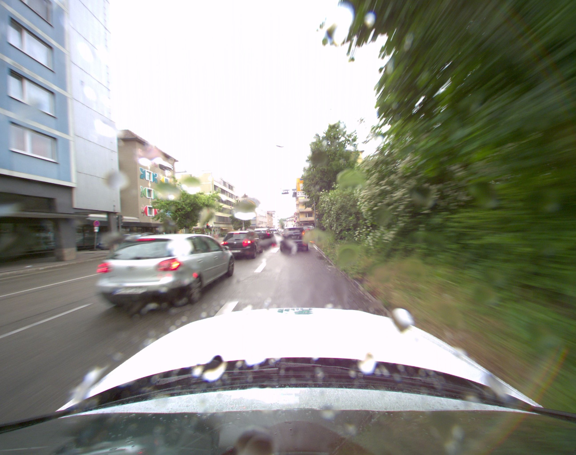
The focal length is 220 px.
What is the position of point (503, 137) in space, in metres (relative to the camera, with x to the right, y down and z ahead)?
(1.74, -0.72, 1.77)

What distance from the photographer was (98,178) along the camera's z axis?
51.9 ft

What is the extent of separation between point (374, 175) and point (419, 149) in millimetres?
3480

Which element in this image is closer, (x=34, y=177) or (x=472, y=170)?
(x=472, y=170)

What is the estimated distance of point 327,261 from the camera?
10.2 metres

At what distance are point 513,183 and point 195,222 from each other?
33.2 meters

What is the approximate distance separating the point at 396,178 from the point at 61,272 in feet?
42.7

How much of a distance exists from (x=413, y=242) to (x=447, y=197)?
1.25 m

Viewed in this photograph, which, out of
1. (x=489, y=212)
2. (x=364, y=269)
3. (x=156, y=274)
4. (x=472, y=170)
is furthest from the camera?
(x=364, y=269)

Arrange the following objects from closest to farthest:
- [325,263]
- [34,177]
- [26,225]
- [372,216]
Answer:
1. [372,216]
2. [325,263]
3. [34,177]
4. [26,225]

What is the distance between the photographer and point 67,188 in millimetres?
13687

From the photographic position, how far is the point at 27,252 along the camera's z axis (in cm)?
1432

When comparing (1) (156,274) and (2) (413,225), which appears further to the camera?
(2) (413,225)

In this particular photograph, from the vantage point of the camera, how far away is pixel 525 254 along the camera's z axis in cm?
225

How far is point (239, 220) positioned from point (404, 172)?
233 ft

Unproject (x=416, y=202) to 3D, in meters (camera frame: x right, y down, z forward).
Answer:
(2.71, -0.50, 4.69)

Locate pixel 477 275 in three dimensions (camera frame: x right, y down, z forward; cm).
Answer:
(245, 65, 285)

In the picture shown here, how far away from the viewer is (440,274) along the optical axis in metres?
3.51

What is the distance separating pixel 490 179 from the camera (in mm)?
2071

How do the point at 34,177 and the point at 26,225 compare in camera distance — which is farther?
the point at 26,225

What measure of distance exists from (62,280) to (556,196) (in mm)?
11519

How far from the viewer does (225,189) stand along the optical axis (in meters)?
72.5

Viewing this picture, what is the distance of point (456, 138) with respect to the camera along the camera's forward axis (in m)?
2.27
